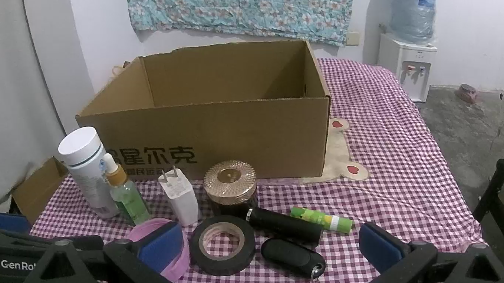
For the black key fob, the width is 2.8 cm.
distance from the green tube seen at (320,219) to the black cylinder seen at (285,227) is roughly 4.0 cm
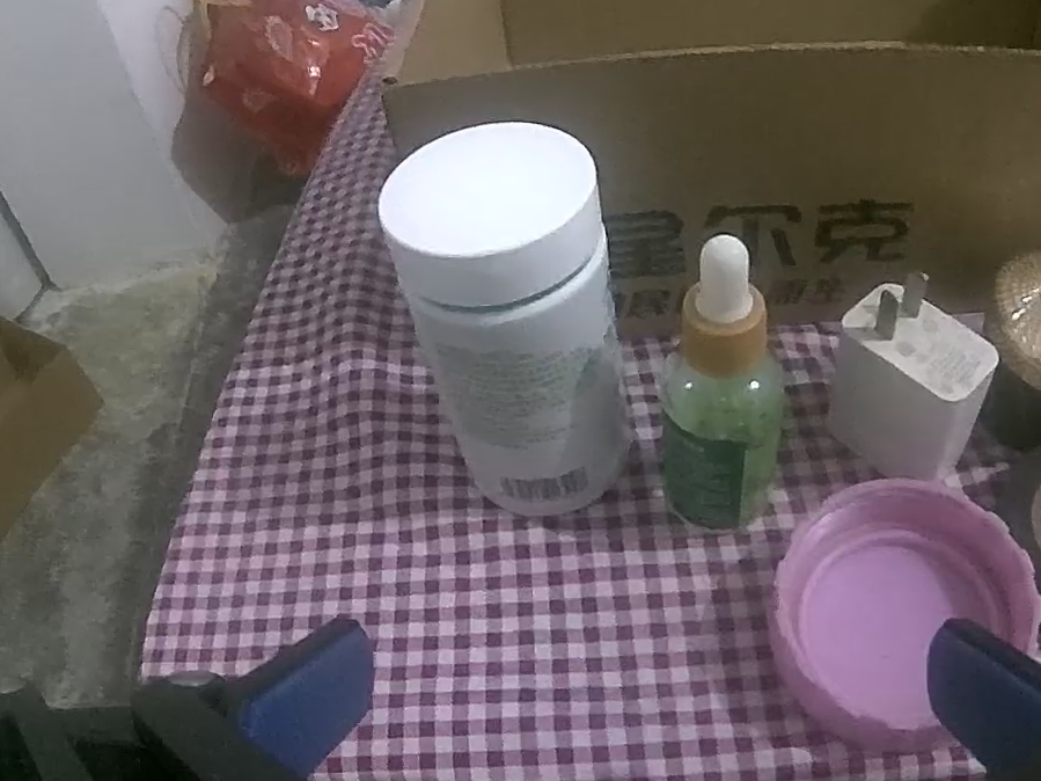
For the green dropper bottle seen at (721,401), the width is 3.3 cm.
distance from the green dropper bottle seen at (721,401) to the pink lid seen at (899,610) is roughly 8.4 cm
